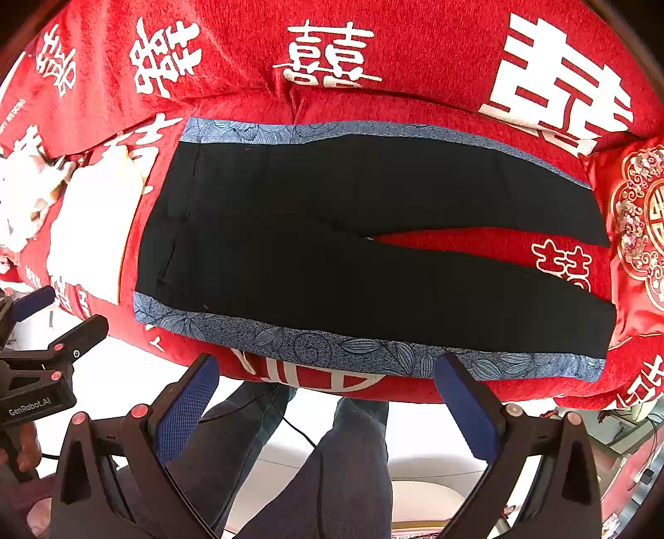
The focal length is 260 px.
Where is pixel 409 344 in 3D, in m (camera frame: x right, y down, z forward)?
(0.104, 0.078, 0.299)

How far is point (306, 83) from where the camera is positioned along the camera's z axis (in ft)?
1.077

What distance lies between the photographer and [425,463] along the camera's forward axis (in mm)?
713

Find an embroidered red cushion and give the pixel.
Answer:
(639, 232)

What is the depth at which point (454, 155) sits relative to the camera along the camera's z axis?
312 millimetres

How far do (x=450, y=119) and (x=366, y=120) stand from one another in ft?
0.465

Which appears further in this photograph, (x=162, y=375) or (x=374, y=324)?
(x=162, y=375)

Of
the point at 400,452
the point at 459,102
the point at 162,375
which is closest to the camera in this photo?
the point at 459,102

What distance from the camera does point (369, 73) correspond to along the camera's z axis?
0.949 ft

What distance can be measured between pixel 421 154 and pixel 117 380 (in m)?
1.672

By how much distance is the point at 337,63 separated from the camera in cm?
28.8

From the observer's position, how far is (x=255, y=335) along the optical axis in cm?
34.9

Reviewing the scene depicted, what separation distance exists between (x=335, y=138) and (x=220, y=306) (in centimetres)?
31.1

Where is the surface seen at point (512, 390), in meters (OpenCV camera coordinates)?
(0.271, 0.159, 0.274)

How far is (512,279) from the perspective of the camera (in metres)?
0.280

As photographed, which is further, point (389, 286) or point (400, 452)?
point (400, 452)

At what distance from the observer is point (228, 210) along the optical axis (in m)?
0.380

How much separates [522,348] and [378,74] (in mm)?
448
